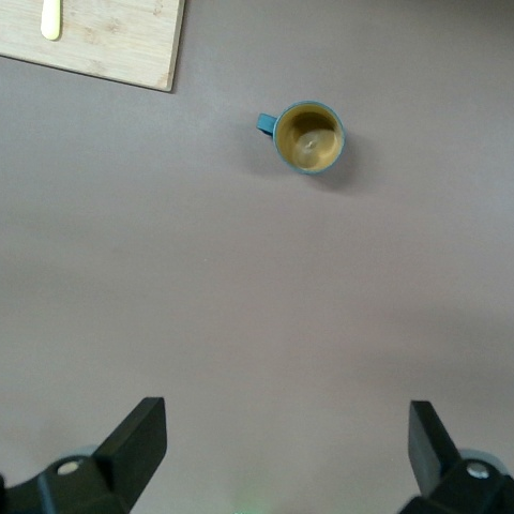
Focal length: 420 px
1. If the gripper and the handle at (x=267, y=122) were listed in the camera's left-to-right order, would the handle come last?
No.
2. Should the gripper head left in the camera's view if it wants to get sideways closer to the handle?
Yes.
